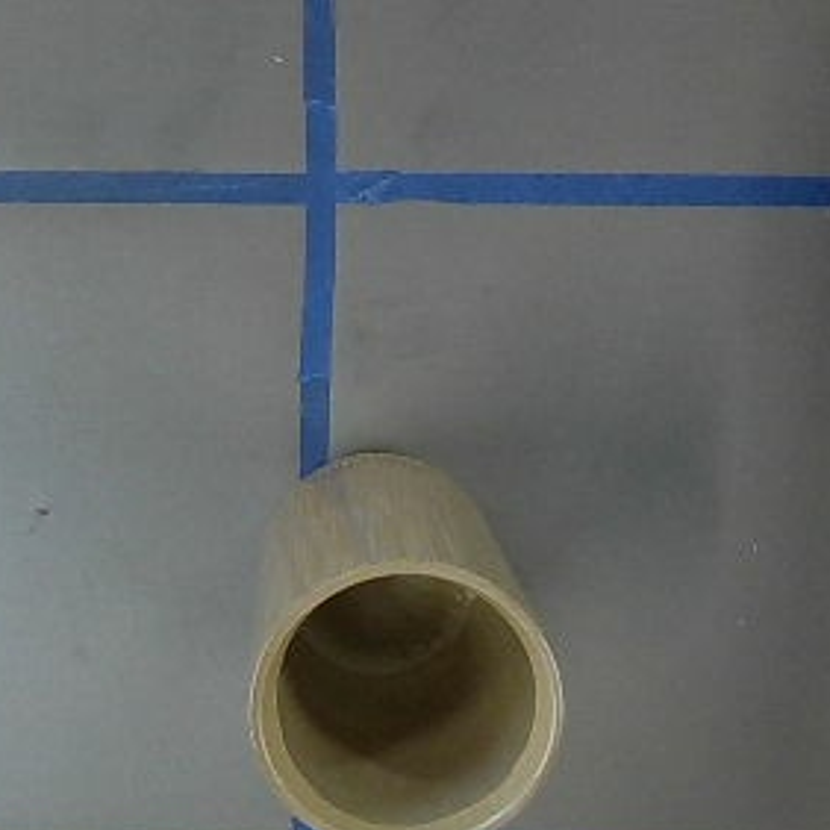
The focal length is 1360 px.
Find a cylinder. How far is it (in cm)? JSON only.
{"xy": [401, 690], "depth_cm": 45.7}
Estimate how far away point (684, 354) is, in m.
0.457
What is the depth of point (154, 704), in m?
0.491
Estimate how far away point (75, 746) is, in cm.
49.6
